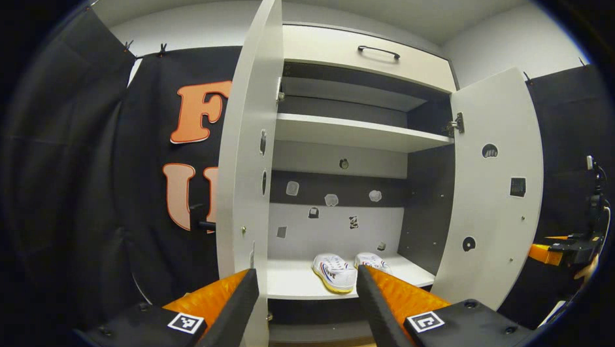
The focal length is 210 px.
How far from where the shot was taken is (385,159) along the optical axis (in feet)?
2.426

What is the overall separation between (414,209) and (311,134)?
46.1cm

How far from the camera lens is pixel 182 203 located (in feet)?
2.435

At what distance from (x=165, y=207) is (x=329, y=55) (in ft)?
2.851

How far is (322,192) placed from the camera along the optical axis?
71.3 centimetres

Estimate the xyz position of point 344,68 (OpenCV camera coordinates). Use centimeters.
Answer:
(9.3, -30.2, 46.4)

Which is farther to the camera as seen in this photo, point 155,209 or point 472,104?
point 155,209

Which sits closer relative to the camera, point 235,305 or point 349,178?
point 235,305

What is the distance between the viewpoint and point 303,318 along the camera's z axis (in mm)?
547

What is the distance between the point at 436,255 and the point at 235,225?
0.594 meters

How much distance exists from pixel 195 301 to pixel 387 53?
65.5cm

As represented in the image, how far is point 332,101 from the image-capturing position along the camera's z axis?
0.708m

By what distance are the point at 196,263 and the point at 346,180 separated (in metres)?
0.768

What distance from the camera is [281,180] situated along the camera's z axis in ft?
2.290

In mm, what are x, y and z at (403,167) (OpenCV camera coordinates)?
(371, -24, 747)

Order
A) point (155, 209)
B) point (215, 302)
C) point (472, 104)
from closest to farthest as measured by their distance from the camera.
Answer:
point (215, 302) → point (472, 104) → point (155, 209)

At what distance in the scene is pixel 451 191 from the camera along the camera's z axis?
0.475 m

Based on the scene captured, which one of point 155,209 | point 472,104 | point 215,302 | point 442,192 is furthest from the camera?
point 155,209

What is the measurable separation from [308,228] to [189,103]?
0.757 meters

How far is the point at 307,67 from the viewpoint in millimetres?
473

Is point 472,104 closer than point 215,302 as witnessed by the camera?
No

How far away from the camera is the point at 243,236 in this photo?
187 millimetres

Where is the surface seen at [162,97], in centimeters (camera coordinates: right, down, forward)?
(-64.5, -38.6, 70.8)
